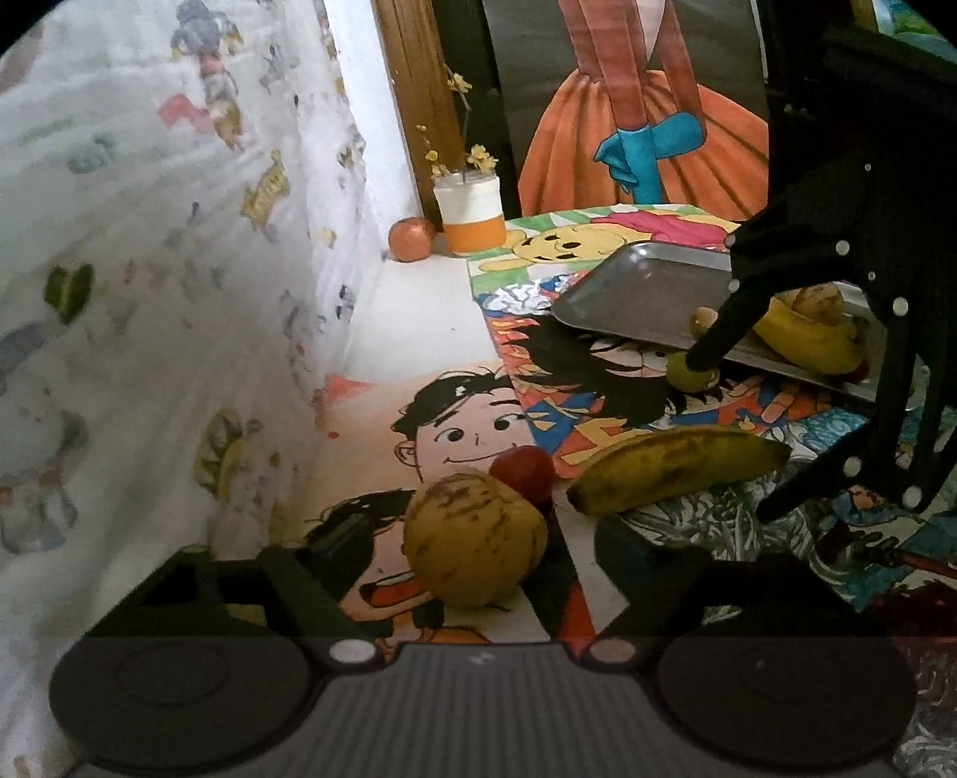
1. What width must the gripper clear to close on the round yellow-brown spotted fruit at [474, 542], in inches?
2.0 in.
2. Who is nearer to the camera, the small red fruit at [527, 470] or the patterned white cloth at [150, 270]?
The patterned white cloth.
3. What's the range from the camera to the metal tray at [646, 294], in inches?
14.5 in.
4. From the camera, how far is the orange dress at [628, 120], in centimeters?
69.3 cm.
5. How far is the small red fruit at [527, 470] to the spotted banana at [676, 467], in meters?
0.066 m.
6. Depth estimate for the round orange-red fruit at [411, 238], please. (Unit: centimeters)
54.0 cm.
